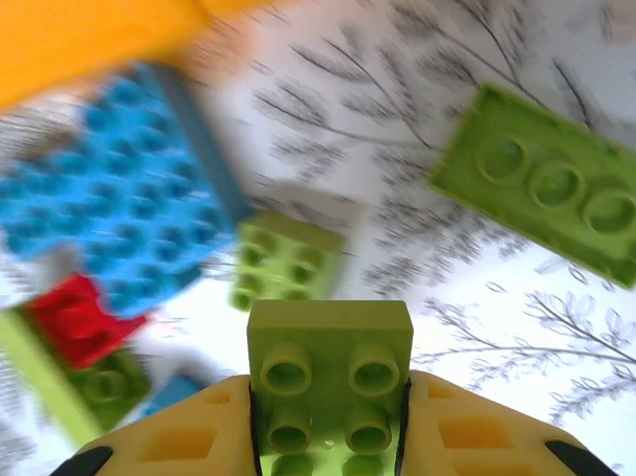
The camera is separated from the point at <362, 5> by 12.1 cm.
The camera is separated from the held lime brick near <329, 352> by 7.8 cm.
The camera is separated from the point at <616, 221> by 11.0 cm.
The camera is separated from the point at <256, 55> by 13.3 cm.
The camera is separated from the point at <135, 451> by 6.1 cm.
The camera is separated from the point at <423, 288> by 14.0 cm.
